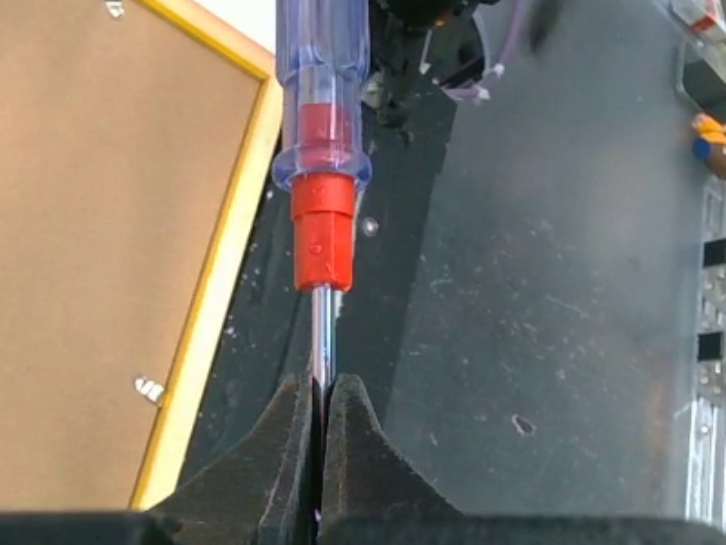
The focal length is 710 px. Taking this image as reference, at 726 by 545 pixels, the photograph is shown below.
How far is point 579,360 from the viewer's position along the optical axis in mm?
597

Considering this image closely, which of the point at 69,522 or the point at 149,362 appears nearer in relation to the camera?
the point at 69,522

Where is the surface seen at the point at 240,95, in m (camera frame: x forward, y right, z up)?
(0.417, -0.071, 0.102)

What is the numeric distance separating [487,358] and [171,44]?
30.1 cm

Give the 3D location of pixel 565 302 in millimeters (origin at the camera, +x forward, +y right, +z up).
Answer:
(598, 170, -25)

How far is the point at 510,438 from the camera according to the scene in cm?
52.5

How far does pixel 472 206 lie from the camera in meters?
0.543

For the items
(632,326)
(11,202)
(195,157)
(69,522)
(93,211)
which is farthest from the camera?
(632,326)

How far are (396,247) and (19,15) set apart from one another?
0.259 meters

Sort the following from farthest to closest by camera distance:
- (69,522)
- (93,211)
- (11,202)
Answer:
(93,211) > (11,202) > (69,522)

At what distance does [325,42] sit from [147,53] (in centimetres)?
26.9

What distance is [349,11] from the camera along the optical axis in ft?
0.498

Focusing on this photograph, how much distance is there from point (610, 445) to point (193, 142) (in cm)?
43.2

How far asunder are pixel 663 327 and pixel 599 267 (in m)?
0.114

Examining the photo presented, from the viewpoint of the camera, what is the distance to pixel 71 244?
13.34 inches

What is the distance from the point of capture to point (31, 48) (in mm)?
345

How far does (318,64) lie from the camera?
14.8 cm

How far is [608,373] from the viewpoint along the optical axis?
0.622m

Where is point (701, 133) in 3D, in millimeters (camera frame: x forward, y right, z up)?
(796, 376, 154)

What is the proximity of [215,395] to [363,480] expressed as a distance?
0.306 m

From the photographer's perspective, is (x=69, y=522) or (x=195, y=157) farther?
(x=195, y=157)

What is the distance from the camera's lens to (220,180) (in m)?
0.398

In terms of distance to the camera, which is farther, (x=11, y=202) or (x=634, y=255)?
(x=634, y=255)
